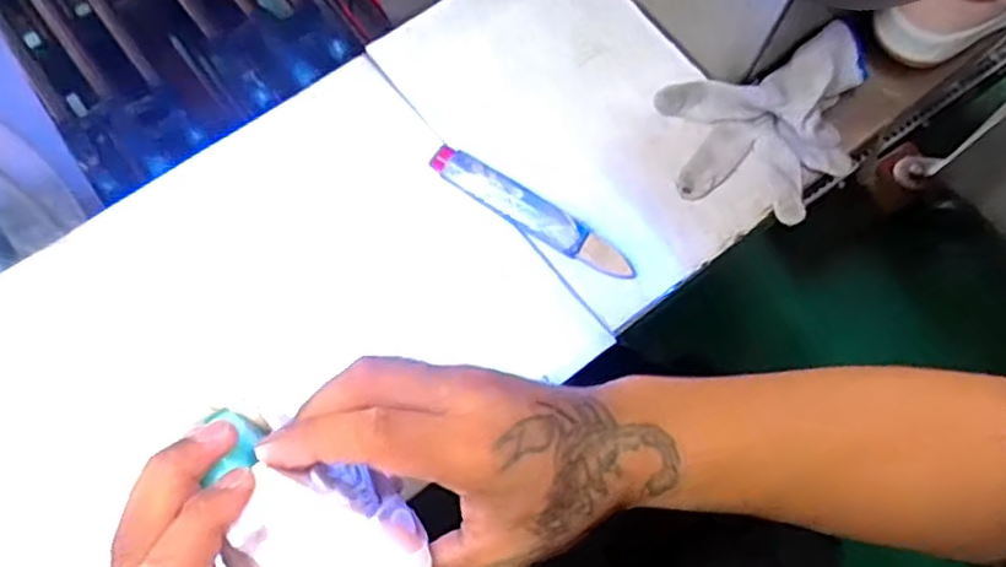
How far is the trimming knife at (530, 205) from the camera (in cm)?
53.7
